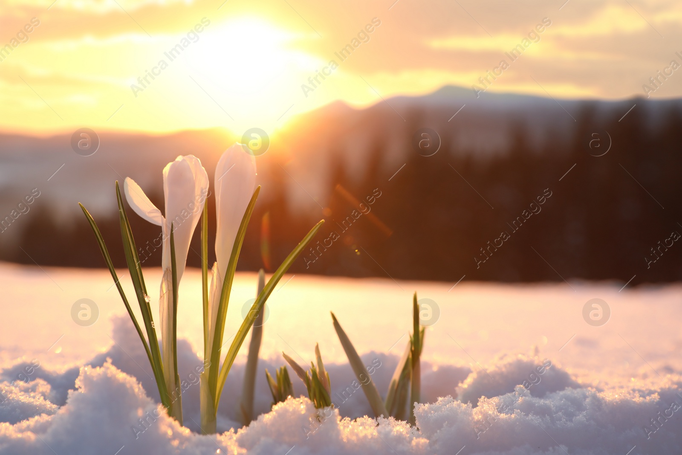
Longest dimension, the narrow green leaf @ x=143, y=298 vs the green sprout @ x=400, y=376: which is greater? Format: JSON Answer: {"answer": "narrow green leaf"}
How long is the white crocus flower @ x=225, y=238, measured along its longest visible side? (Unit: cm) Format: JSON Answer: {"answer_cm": 10}
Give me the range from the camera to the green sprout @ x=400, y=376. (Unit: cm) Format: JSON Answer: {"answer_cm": 24}
